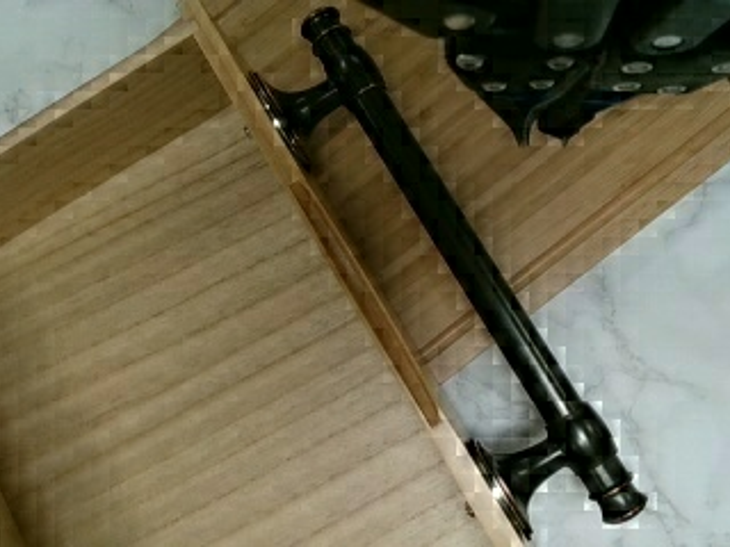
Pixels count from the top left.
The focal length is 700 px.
Q: camera to the long dark bar handle at pixel <457, 245> distance pls
[A] 365 millimeters
[B] 1201 millimeters
[C] 543 millimeters
[D] 808 millimeters
A: [A] 365 millimeters
Q: Estimate the real-world distance between the spot at pixel <420, 242> and the long dark bar handle at pixel <457, 245>.
[A] 142 millimeters
[B] 14 millimeters
[C] 30 millimeters
[D] 65 millimeters
A: [D] 65 millimeters
Q: From the camera's point of view, which is nearer: the spot at pixel <318, 404> or the spot at pixel <448, 213>?
[A] the spot at pixel <448, 213>
[B] the spot at pixel <318, 404>
A: [A] the spot at pixel <448, 213>
Q: distance camera the spot at pixel <420, 242>
[A] 213 millimeters
[B] 429 millimeters
[C] 863 millimeters
A: [B] 429 millimeters
Q: Can you tell how far the spot at pixel <213, 308> is from the camera?
[A] 237 millimeters
[B] 808 millimeters
[C] 1492 millimeters
[D] 438 millimeters
A: [D] 438 millimeters
Q: The spot at pixel <482, 105> is less than 300 millimeters from camera, true?
[A] Yes
[B] No
A: [B] No
Q: What is the depth value of the spot at pixel <712, 475>?
[A] 633 millimeters
[B] 401 millimeters
[C] 1000 millimeters
[D] 1580 millimeters
A: [B] 401 millimeters
